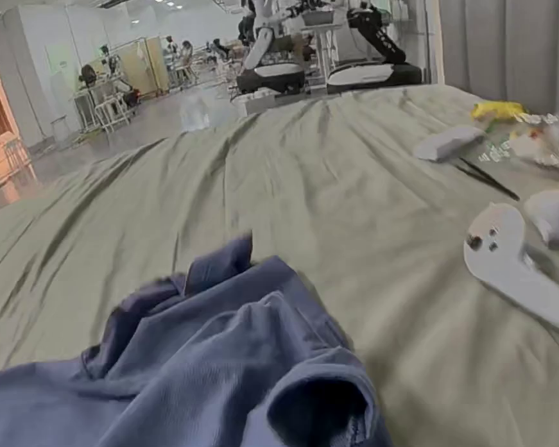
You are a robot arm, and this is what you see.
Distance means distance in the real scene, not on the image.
How far is the spot at pixel x=339, y=217 located from the spot at pixel x=181, y=235? Reply in plain English.
Estimated: 18.8 cm.

What's the depth of the spot at pixel x=339, y=217 in this frame? Reply in plain English.
39.7 cm, roughly.

From where this photo was taken, how far away is the spot at pixel x=482, y=323? Reply in plain English.
It's 23.1 cm away.

Could you figure out which of the spot at pixel x=129, y=138 and the spot at pixel x=334, y=127 is farther away? Reply in plain English.
The spot at pixel x=129, y=138 is further away.

From the camera, how far is the spot at pixel x=502, y=399? Reply in plain English.
The camera is 17.5 cm from the spot at pixel x=502, y=399.

What is the distance between the spot at pixel x=119, y=199 and the spot at pixel x=334, y=127, measured point to point? Reply in plain English.
About 41.7 cm.

